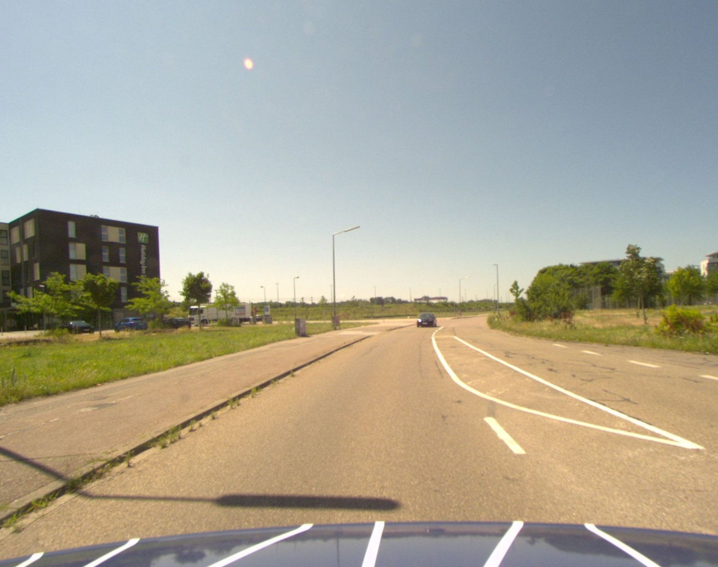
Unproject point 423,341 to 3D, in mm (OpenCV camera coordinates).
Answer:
(3707, 3350, 22734)

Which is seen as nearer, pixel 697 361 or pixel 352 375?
pixel 352 375

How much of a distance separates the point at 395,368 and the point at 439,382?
2631mm

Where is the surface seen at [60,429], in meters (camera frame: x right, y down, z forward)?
(-4.35, 2.16, 6.09)

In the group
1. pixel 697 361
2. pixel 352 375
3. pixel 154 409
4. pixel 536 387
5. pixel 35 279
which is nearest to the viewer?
pixel 154 409

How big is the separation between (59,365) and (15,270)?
65.6 m

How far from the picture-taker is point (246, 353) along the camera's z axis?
17.1 meters

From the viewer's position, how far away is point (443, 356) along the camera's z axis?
1523 centimetres

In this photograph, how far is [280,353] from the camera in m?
16.2

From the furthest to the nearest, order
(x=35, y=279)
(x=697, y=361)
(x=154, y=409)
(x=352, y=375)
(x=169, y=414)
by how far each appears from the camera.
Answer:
(x=35, y=279)
(x=697, y=361)
(x=352, y=375)
(x=154, y=409)
(x=169, y=414)

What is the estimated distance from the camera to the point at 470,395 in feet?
27.3

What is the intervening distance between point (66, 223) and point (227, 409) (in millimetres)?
65454

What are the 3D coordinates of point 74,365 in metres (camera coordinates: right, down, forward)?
(-9.00, 2.68, 13.38)

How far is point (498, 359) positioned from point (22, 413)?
1298 cm

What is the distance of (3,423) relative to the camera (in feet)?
21.8

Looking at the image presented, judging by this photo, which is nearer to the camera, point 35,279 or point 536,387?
point 536,387

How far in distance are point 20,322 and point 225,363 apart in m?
62.6

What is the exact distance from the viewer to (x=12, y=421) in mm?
6712

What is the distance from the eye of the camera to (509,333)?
28184 mm

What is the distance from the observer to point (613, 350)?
16.4 meters

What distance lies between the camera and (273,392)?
28.9 ft

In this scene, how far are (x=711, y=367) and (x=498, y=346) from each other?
27.9ft

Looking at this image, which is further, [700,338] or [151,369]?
[700,338]
